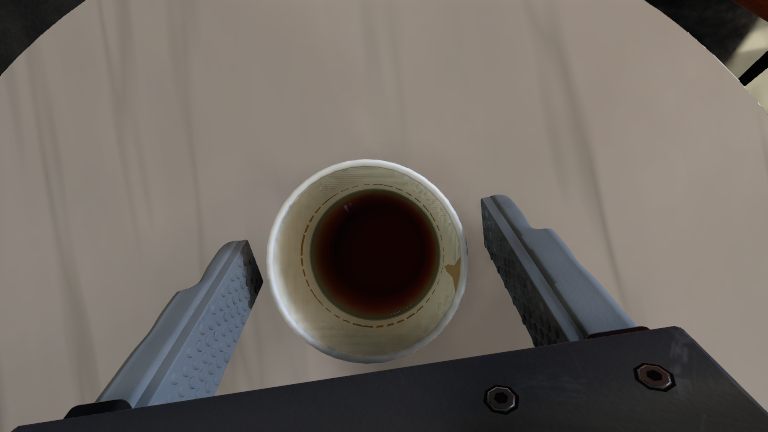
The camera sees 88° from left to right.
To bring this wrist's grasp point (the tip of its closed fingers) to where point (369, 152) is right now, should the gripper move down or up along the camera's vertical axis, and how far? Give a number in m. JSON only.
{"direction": "up", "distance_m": 0.048}

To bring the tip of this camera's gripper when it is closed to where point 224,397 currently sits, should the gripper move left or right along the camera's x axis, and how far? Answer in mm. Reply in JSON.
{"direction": "left", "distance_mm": 20}

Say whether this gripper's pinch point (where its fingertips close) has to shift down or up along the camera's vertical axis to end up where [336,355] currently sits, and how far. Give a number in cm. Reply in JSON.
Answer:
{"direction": "down", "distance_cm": 3.8}

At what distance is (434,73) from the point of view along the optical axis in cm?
24.0

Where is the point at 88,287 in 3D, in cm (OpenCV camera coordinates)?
(-18.4, 4.5, 25.0)

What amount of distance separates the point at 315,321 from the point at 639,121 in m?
0.213

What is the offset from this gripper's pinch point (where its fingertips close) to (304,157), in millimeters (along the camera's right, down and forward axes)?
(-42, -45, 91)

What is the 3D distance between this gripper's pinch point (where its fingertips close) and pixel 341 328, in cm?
3.6

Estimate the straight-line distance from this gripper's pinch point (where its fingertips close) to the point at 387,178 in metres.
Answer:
0.025

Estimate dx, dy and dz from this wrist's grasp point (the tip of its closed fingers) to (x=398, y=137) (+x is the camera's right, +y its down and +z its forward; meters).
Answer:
(0.015, -0.057, 0.088)

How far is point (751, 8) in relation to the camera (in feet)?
1.766

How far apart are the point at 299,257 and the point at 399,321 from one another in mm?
49

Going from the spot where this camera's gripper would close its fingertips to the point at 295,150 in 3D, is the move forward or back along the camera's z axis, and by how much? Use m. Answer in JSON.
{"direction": "forward", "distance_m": 0.092}

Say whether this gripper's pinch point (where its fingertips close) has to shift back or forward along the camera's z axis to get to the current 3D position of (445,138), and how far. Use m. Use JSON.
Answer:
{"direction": "forward", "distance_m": 0.086}

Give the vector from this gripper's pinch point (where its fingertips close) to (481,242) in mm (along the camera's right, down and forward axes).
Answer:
(64, 6, 83)

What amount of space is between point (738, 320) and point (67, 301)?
1.305 feet

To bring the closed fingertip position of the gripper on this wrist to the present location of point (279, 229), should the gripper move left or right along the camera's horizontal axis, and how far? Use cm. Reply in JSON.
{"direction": "left", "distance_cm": 3.1}

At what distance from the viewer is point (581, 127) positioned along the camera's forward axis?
23.3cm

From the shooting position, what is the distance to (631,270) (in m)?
0.229

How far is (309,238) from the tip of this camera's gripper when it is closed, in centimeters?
3.3
